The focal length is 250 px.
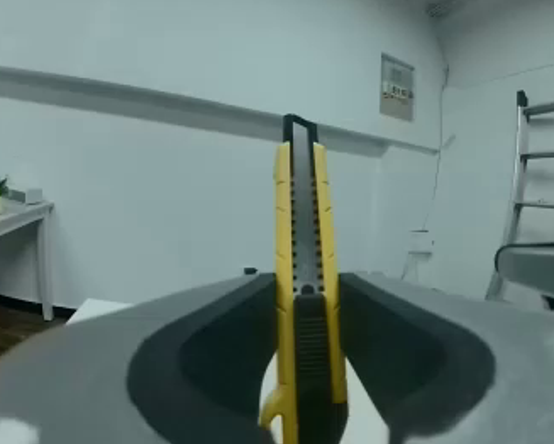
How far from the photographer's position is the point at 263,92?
1484mm

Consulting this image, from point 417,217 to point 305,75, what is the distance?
1.64 m

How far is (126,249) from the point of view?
1531 millimetres

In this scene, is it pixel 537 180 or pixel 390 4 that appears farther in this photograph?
pixel 390 4

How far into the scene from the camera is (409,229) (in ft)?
7.23

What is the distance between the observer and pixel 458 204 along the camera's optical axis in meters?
1.98

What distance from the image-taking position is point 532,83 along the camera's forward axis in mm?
1213

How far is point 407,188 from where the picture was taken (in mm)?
2110

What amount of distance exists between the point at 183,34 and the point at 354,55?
1.29 metres

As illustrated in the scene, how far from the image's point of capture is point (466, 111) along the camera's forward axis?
70.66 inches

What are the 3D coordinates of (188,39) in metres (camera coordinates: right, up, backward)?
(-0.570, 1.061, -1.252)

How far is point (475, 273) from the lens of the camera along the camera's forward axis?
6.079ft

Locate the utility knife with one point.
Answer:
(305, 282)

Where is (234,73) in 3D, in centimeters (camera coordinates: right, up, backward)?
(-28.4, 90.1, -139.6)

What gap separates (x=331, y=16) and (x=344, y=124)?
34.80 inches

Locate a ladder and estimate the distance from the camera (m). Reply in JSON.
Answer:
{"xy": [536, 173], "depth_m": 1.367}

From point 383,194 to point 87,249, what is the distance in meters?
2.19
